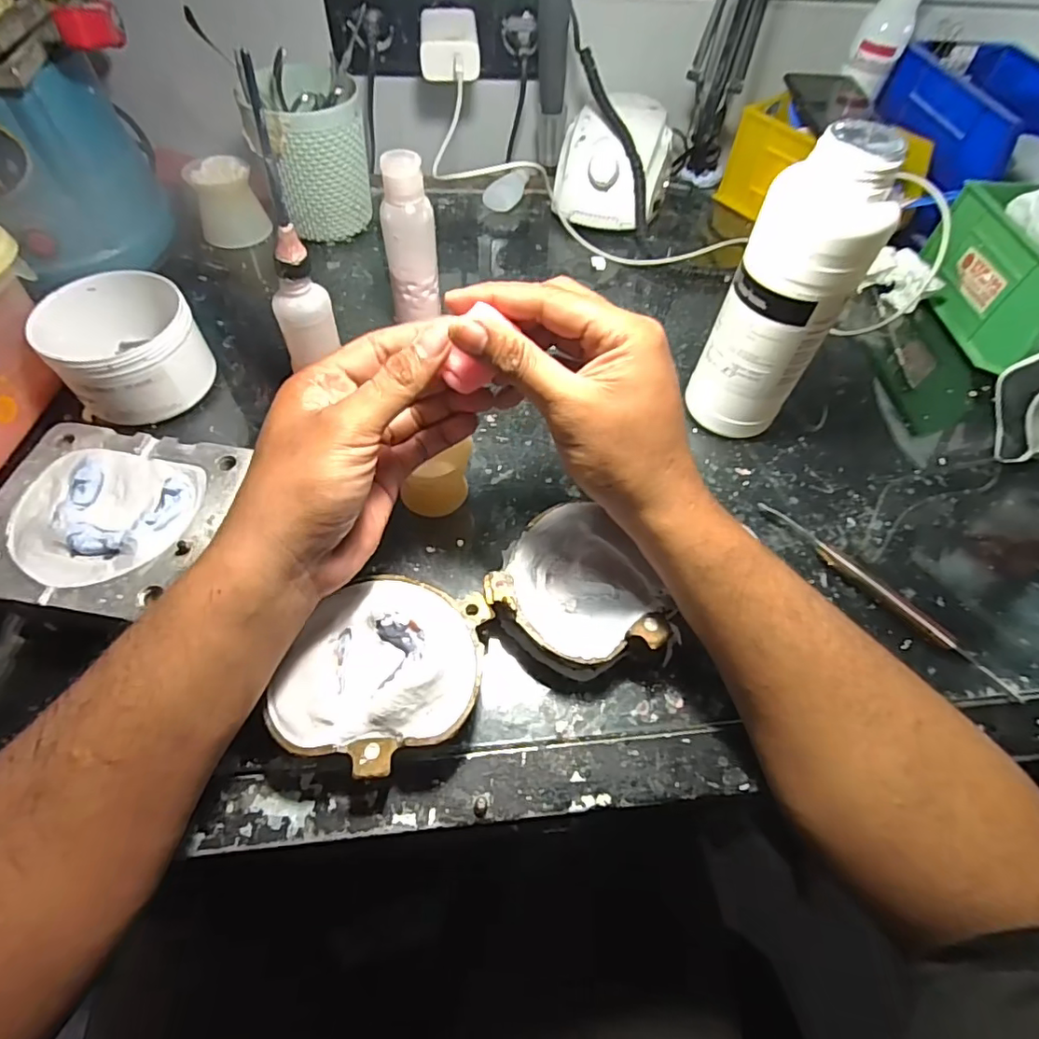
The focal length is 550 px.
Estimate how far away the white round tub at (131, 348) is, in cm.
38.5
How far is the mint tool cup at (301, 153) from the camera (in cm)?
48.8
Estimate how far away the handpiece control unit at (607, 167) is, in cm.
55.2
